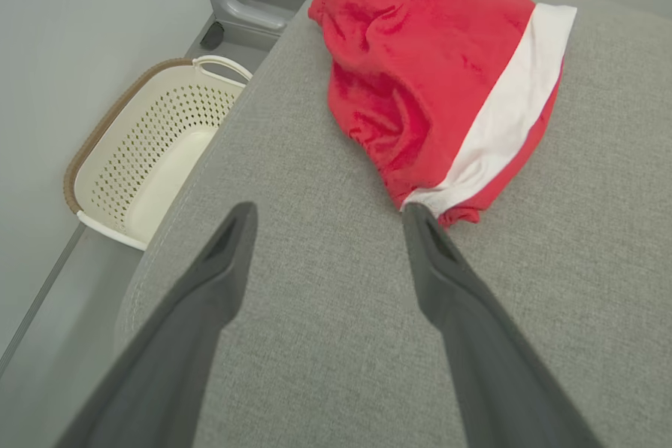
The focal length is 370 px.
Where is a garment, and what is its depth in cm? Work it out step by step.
Pixel: (431, 64)
Endpoints: (327, 48), (545, 130)
Span in the image = √((545 - 327)² + (130 - 48)²) = 233 px
Real span ≈ 16.8 cm
Depth = focal length · real span / span in the image = 370 · 16.8 / 233 = 26.7 cm
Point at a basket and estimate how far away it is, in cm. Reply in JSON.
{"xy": [152, 138], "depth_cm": 61.3}
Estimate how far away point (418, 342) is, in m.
0.215
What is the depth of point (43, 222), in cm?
47.9
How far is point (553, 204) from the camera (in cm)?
24.5
